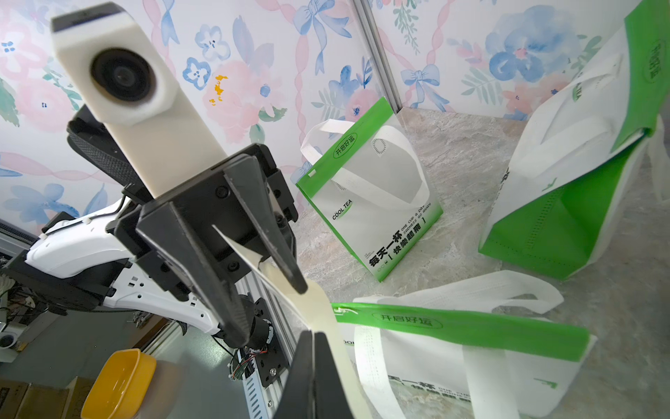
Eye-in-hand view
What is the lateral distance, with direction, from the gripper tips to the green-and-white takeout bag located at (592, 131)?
0.262 metres right or so.
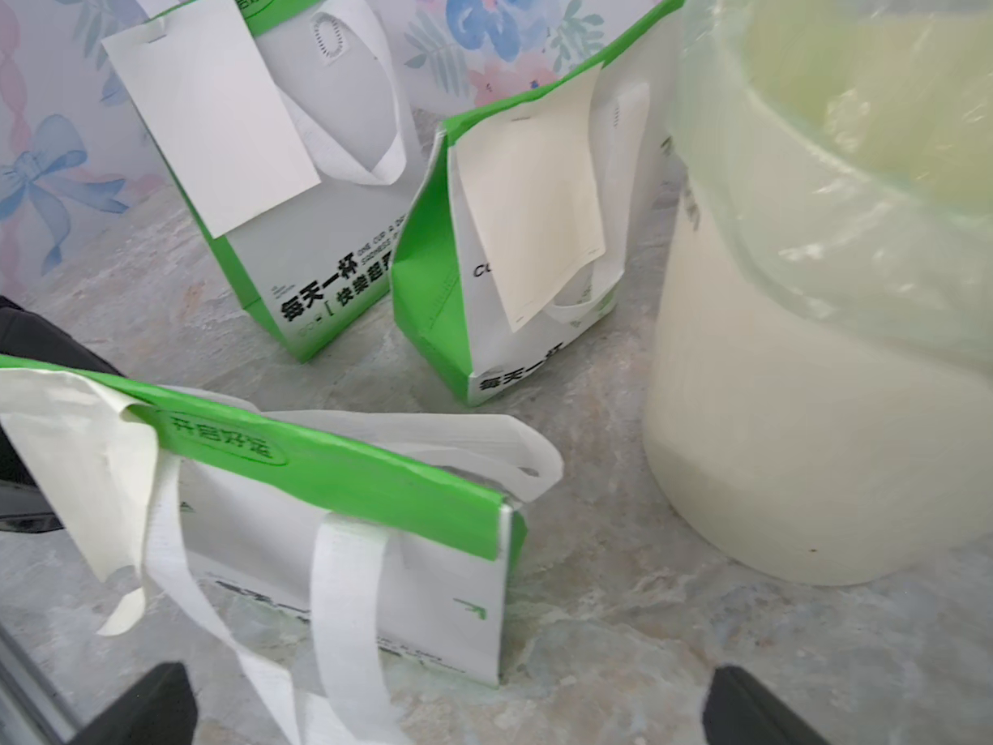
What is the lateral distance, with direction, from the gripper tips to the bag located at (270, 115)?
0.140 metres left or so.
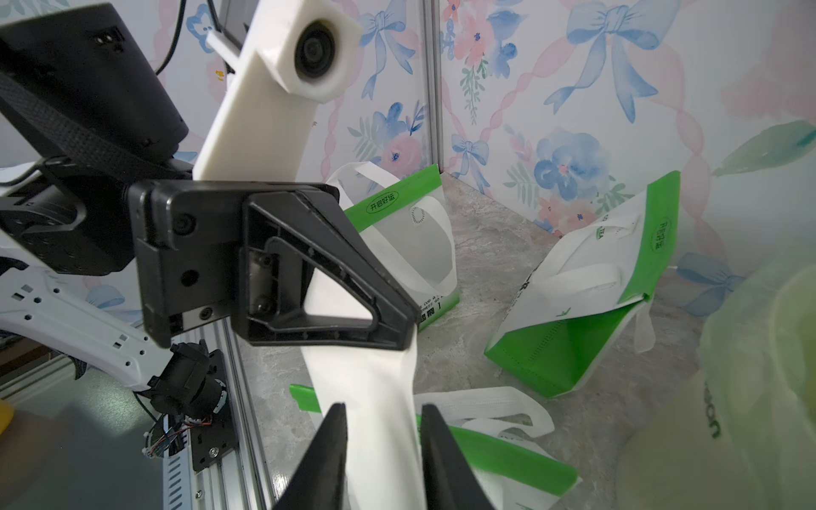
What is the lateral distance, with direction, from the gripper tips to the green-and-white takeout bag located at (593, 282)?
0.219 metres right or so.
